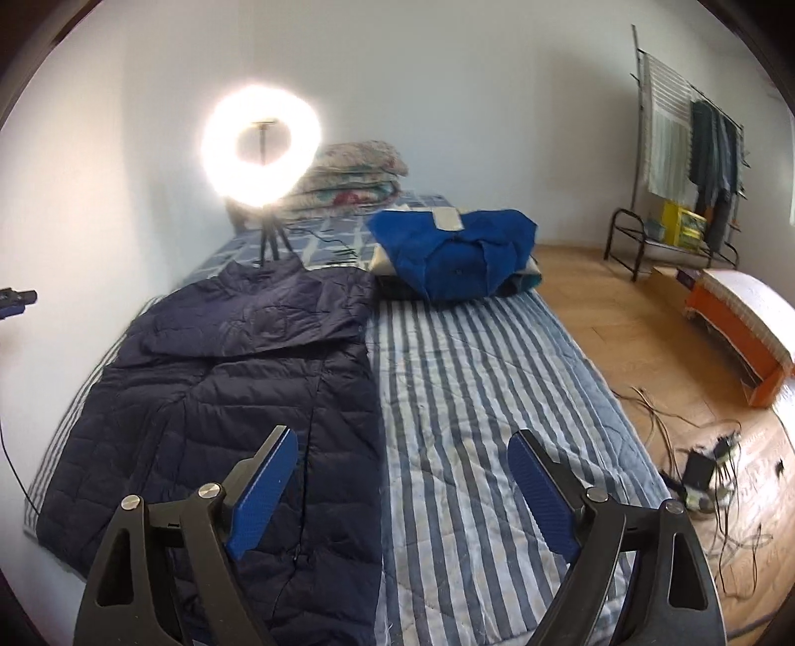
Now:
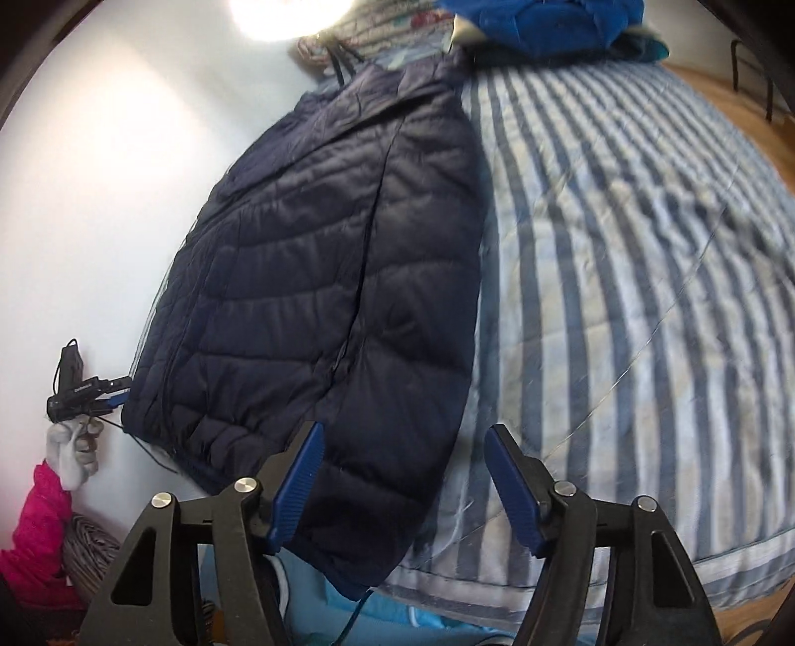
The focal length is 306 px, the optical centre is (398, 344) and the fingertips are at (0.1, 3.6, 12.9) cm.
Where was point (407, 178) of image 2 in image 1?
[331, 431]
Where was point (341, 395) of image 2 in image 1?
[310, 577]
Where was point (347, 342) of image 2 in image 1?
[300, 544]
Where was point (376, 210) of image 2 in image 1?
[309, 453]
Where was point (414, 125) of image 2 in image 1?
[333, 375]
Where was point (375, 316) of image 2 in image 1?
[321, 533]
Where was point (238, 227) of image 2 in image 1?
[183, 417]
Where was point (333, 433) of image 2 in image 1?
[311, 599]
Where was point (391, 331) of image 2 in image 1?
[334, 543]
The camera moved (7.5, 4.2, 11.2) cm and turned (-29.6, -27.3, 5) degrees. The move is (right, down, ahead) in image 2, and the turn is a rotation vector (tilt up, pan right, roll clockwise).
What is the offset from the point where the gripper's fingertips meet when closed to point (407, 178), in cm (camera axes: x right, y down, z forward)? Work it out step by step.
Match in image 1: (331, 431)
Lens distortion: too large to triangulate
Depth by eye ≈ 19.0 cm
Right of the camera ≈ 0.6 cm
Down from the camera ≈ -11.5 cm
From the fingertips = (right, down, depth) - fingertips = (0.6, -11.5, 19.0) - (0.1, 3.6, 12.9) = (0.5, -15.1, 6.1) cm
Would the fingertips close on that exact spot? no
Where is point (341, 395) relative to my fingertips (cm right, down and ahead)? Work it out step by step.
Match in image 1: (310, 577)
Lens distortion: too large to triangulate
Depth by eye ≈ 14.0 cm
Right of the camera = (x - centre x) · depth / focal length = (341 - 398) · 14.0 / 306 = -2.6 cm
Down from the camera = (y - centre y) · depth / focal length = (395 - 344) · 14.0 / 306 = 2.3 cm
From the fingertips = (right, down, depth) - fingertips = (-2.6, 2.3, 14.0) - (0.1, 3.6, 12.9) = (-2.7, -1.3, 1.1) cm
Would the fingertips close on that exact spot? maybe
